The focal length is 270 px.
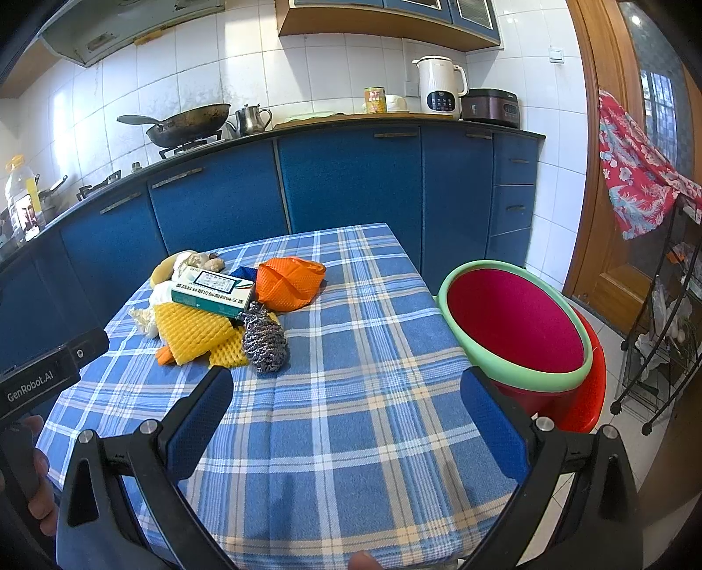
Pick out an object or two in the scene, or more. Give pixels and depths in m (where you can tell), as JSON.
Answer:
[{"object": "wire rack", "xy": [658, 329]}, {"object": "table", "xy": [351, 417], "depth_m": 0.201}, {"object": "green-rimmed red basin", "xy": [518, 325], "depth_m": 0.411}, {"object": "box", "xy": [215, 292], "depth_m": 0.272}]

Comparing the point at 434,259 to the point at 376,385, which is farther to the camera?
the point at 434,259

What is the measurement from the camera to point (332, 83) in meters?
0.992

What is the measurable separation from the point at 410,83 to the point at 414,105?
0.412 feet

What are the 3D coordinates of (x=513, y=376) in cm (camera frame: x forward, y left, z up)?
(21.9, -16.1, -8.5)

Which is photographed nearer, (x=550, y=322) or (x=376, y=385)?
(x=376, y=385)

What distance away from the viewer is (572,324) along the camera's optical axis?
305 millimetres

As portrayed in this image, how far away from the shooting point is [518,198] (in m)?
1.066

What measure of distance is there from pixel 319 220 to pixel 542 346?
2.201ft

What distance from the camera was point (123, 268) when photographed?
0.604 meters

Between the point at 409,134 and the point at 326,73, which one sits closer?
the point at 409,134

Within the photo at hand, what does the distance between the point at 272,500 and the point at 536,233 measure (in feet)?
5.153

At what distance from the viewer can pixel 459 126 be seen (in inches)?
30.85

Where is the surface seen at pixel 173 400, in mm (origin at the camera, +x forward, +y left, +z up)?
(217, 180, -114)

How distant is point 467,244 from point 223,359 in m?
1.074

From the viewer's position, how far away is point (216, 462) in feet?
0.540

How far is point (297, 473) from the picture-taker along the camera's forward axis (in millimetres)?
160

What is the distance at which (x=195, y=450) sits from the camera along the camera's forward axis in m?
0.068
